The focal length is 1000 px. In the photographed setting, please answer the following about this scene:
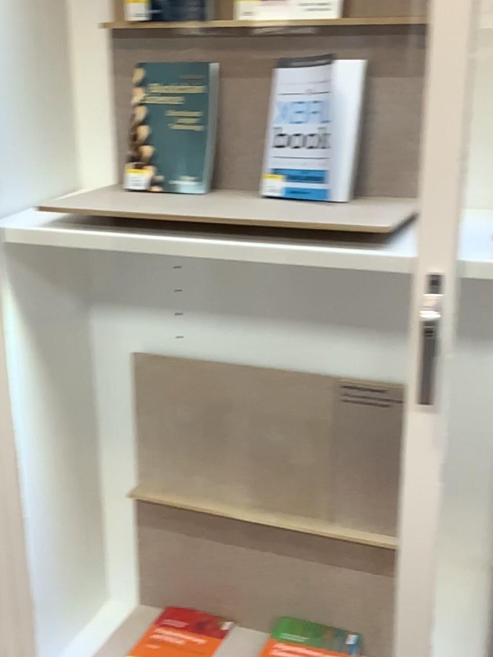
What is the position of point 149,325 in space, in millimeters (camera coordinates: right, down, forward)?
(-198, -6, 2035)

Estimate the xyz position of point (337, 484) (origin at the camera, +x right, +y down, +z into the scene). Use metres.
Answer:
(0.18, 0.31, 1.96)

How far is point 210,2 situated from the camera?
5.75ft

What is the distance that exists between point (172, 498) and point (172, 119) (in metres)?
0.79

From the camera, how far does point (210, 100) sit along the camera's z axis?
5.92 feet

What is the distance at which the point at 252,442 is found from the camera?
2.01 m

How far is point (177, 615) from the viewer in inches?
85.3

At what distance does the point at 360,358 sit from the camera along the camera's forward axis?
190cm

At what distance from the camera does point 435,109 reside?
1.46 metres

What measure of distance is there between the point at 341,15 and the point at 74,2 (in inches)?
20.8

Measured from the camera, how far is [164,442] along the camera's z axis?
82.1 inches

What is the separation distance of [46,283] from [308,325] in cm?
55

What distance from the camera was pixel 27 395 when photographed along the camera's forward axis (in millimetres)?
1876

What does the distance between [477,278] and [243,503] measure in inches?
27.0

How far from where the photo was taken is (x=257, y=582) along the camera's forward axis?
6.87ft

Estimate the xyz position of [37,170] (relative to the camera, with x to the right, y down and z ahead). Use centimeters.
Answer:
(-38, -28, 180)
